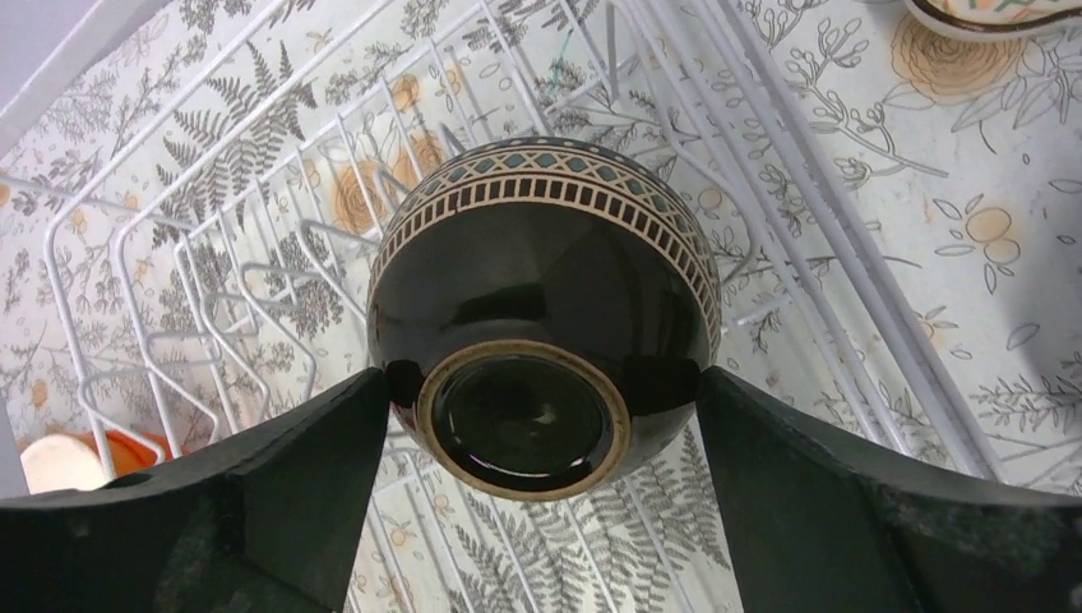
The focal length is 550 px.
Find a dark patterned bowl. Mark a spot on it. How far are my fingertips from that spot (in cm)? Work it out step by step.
Where the fingertips would meet: pixel (543, 381), depth ≈ 14.9 cm
Dark patterned bowl: pixel (546, 299), depth ≈ 12.0 cm
Ahead = object depth - fingertip depth = 12.0 - 14.9 = -2.9 cm
Right of the fingertips ≈ 0.1 cm
Down from the fingertips ≈ -2.1 cm
Total distance = √(ahead² + right² + down²) = √((-2.9)² + 0.1² + (-2.1)²) = 3.6 cm
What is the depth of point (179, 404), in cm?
34.4
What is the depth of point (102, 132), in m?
0.37
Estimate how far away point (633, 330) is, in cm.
12.4
